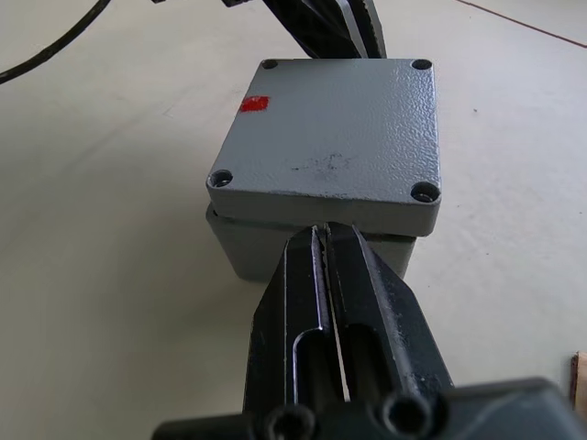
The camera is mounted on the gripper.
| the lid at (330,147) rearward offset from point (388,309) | 4 cm |
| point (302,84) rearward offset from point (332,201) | 3 cm |
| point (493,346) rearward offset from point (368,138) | 3 cm |
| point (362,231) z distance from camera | 11 cm |
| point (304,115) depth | 12 cm |
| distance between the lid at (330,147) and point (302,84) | 4 cm |
